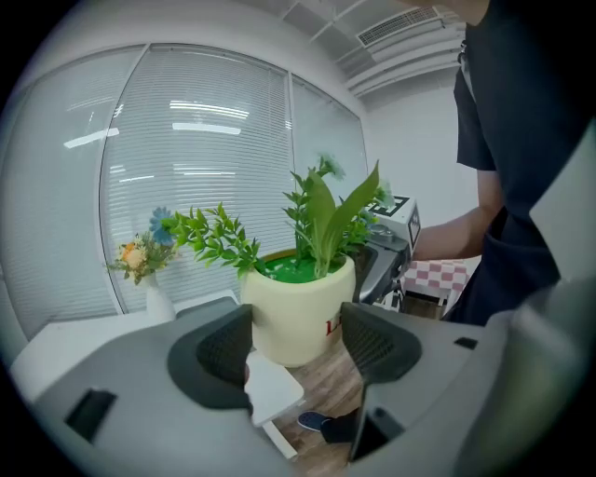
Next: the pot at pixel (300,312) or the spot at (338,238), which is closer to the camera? the pot at pixel (300,312)
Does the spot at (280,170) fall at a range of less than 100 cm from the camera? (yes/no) yes
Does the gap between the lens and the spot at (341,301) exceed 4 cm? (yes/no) yes
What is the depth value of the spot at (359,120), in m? roughly 1.366 m
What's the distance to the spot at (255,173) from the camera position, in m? roughly 0.708 m
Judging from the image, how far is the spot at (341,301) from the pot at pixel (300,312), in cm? roughly 3.0 cm
